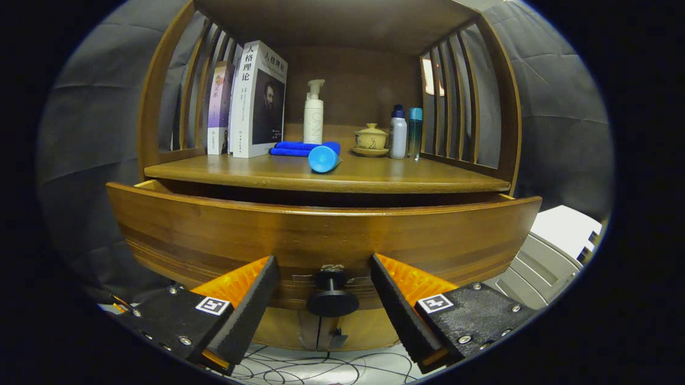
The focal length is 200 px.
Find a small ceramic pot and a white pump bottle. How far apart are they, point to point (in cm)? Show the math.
Small ceramic pot: at (368, 137), depth ≈ 40.0 cm
White pump bottle: at (314, 105), depth ≈ 40.7 cm
Offset in the image plane ≈ 14.1 cm
Depth offset = 40.7 - 40.0 = 0.7 cm
Distance = √(offset in the image plane² + depth offset²) = √(14.1² + 0.7²) = 14.1 cm
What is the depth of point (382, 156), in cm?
43.5
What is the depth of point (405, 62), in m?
0.476
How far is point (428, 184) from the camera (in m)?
0.196
